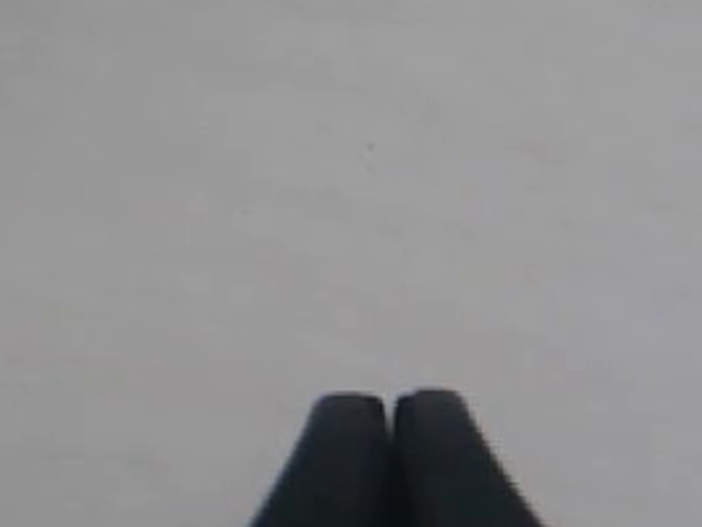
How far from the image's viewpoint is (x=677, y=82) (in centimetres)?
47.2

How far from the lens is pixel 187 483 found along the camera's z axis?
384 mm

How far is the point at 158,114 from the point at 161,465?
0.116 metres

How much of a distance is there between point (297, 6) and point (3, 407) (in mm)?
170

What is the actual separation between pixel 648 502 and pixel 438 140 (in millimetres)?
135

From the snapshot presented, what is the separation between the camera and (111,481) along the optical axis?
1.248ft

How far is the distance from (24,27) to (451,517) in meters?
0.368

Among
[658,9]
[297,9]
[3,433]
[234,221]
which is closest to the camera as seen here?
[3,433]

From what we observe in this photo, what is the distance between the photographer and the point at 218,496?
384 millimetres

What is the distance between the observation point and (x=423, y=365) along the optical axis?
411 mm

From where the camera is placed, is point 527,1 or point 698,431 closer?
point 698,431

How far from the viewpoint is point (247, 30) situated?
445mm

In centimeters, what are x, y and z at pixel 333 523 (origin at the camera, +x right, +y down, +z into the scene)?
(-0.1, 1.8, 9.4)

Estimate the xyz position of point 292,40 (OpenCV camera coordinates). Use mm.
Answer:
(-21, -78, 447)

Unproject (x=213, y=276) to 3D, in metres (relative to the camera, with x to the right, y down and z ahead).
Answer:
(-0.043, 0.004, 0.409)

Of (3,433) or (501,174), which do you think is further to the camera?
(501,174)

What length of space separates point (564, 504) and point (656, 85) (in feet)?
0.527

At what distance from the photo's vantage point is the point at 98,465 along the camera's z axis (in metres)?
0.381

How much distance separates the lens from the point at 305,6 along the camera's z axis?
0.454 m

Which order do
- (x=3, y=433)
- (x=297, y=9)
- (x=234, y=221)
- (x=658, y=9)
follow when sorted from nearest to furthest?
(x=3, y=433)
(x=234, y=221)
(x=297, y=9)
(x=658, y=9)

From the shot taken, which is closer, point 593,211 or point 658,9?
point 593,211

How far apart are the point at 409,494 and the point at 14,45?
0.359 meters

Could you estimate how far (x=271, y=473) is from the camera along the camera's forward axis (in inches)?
15.33
